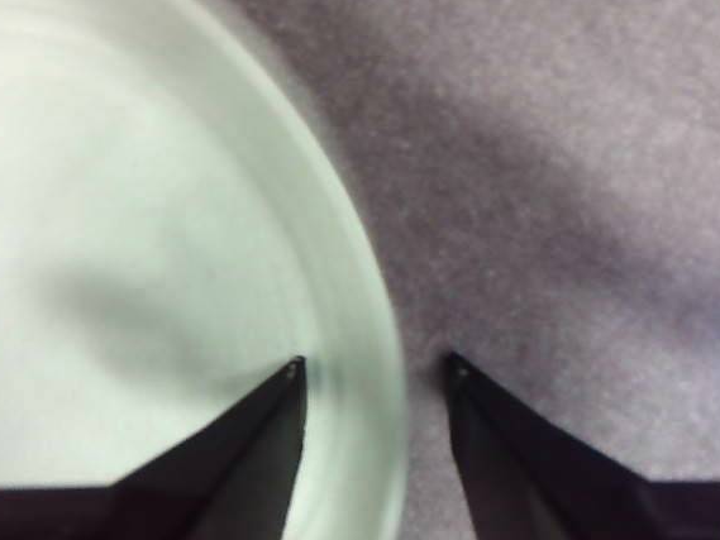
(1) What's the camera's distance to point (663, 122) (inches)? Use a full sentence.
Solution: Point (663, 122) lies at roughly 4.6 in from the camera.
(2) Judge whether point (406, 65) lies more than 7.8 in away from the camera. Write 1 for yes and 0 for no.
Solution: 0
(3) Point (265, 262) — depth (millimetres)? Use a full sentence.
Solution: Measured from the camera, point (265, 262) is 131 mm away.
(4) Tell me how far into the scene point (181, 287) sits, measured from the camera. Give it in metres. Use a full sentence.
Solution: The depth of point (181, 287) is 0.140 m.
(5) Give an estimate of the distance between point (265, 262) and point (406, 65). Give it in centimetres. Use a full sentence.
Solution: The distance separating point (265, 262) and point (406, 65) is roughly 5.4 cm.
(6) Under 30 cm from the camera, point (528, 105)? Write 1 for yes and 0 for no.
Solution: 1
